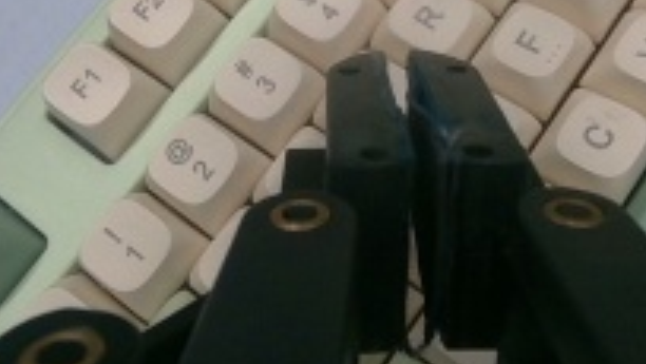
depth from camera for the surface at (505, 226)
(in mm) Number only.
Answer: 81
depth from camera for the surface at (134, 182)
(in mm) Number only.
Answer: 134
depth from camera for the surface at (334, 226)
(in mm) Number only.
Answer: 77
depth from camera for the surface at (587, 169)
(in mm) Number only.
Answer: 111
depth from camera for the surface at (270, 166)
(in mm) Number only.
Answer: 124
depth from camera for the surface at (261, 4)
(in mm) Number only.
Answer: 139
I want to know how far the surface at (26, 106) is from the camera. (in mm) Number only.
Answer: 144
